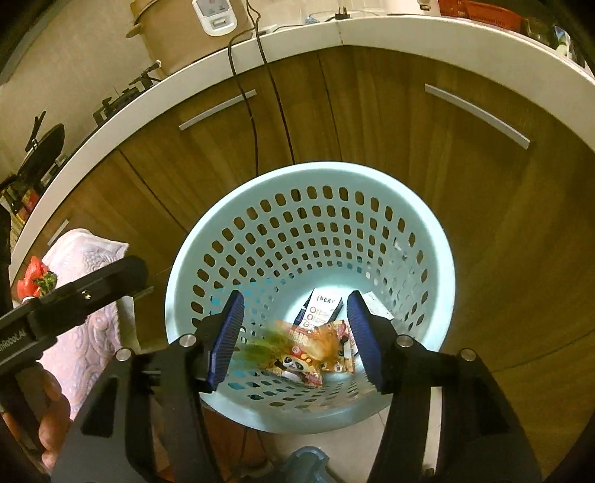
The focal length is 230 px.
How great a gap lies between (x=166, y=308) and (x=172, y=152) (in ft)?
0.957

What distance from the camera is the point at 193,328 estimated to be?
20.0 cm

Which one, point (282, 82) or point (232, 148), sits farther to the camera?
point (232, 148)

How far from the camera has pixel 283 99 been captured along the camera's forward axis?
0.342 metres

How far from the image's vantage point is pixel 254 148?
1.306 feet

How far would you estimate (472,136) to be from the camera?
0.170 metres

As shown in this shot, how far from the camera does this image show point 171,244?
19.60 inches

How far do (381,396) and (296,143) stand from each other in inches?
16.63

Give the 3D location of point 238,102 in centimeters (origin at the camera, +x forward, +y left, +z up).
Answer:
(32.2, 9.9, 23.3)

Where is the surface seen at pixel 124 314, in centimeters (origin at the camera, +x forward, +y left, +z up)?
(21.5, 21.6, -9.0)

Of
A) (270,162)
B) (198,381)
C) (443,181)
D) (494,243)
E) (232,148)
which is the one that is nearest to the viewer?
(198,381)

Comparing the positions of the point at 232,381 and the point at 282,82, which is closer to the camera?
the point at 232,381

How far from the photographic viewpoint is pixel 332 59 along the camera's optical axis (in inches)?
11.81

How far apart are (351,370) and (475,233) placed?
0.252 metres

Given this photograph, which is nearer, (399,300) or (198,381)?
(198,381)

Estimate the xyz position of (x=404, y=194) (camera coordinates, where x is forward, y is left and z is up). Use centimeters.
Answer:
(19.3, -10.0, 4.5)

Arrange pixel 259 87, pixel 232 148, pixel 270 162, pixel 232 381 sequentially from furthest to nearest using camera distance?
pixel 270 162, pixel 232 148, pixel 259 87, pixel 232 381

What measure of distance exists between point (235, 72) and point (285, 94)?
0.342ft

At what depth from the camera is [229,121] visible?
343 mm

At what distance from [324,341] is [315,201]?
0.191 meters

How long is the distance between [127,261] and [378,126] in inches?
16.75

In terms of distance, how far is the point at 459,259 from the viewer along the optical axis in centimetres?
29.0

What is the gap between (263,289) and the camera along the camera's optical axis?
34.9cm
